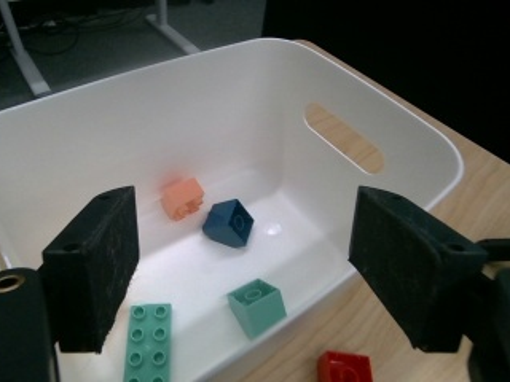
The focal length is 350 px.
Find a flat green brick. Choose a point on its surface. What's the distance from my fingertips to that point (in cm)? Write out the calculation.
Where the fingertips would meet: pixel (241, 214), depth ≈ 11.4 cm
Flat green brick: pixel (147, 344), depth ≈ 24.1 cm
Ahead = object depth - fingertip depth = 24.1 - 11.4 = 12.7 cm
Right of the fingertips ≈ -5.5 cm
Down from the fingertips ≈ 9.9 cm
Total distance = √(ahead² + right² + down²) = √(12.7² + (-5.5)² + 9.9²) = 17.0 cm
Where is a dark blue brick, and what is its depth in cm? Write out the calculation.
Location: (228, 222)
Edges: (222, 242), (237, 200)
Size in pixels = √((237 - 222)² + (242 - 200)²) = 45 px
True size ≈ 4.0 cm
Distance from the camera = focal length · true size / size in pixels = 350 · 4.0 / 45 = 31.1 cm
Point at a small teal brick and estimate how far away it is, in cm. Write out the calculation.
Location: (257, 304)
Edges: (236, 319), (281, 294)
Size in pixels = √((281 - 236)² + (319 - 294)²) = 51 px
True size ≈ 4.1 cm
Distance from the camera = focal length · true size / size in pixels = 350 · 4.1 / 51 = 28.1 cm
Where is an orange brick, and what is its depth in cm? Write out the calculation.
Location: (182, 198)
Edges: (164, 208), (201, 189)
Size in pixels = √((201 - 164)² + (208 - 189)²) = 42 px
True size ≈ 3.8 cm
Distance from the camera = focal length · true size / size in pixels = 350 · 3.8 / 42 = 31.7 cm
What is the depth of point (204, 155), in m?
0.328
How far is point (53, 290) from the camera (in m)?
0.070
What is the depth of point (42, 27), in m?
1.863
